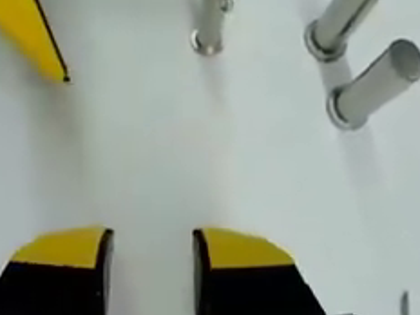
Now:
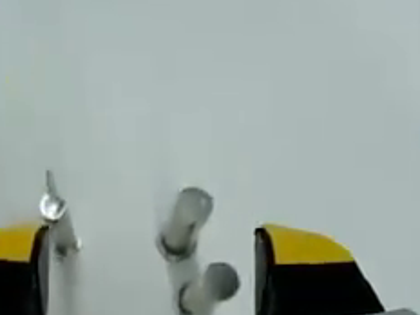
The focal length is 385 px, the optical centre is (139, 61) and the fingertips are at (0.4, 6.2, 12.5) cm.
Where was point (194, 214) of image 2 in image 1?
out of view
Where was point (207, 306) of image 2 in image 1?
[364, 113]
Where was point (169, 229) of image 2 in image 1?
[326, 16]
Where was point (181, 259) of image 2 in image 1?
[331, 60]
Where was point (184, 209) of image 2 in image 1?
out of view
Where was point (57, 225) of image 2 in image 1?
out of view
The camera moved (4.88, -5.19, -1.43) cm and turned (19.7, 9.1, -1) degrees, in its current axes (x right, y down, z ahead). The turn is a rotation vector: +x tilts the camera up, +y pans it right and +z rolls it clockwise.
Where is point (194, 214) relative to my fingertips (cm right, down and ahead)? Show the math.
In image 1: out of view, so can't triangulate
Depth ≈ 17.4 cm
Right of the camera ≈ 2.6 cm
Down from the camera ≈ 7.4 cm
Offset = (right, down, depth) - fingertips = (2.6, 7.4, 17.4) - (0.4, 6.2, 12.5) = (2.2, 1.2, 4.9) cm
Between the fingers? no
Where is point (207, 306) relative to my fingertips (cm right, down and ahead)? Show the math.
In image 1: (364, 113)
Lens distortion: too large to triangulate
Depth ≈ 16.2 cm
Right of the camera ≈ 3.4 cm
Down from the camera ≈ 12.3 cm
Offset = (right, down, depth) - fingertips = (3.4, 12.3, 16.2) - (0.4, 6.2, 12.5) = (3.0, 6.1, 3.7) cm
Between the fingers? no
